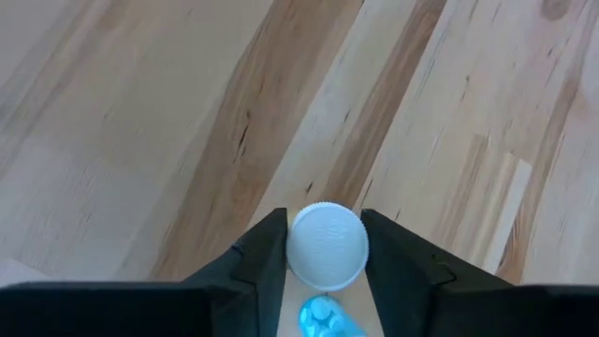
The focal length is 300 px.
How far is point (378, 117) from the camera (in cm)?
16.7
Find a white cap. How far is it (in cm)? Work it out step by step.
Location: (328, 240)
Edge pixels: (314, 287), (341, 206)
Size in pixels = √((341 - 314)² + (287 - 206)²) = 85 px
True size ≈ 2.5 cm
Distance = focal length · true size / size in pixels = 300 · 2.5 / 85 = 8.8 cm
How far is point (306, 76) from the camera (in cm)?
16.4
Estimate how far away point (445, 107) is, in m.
0.174
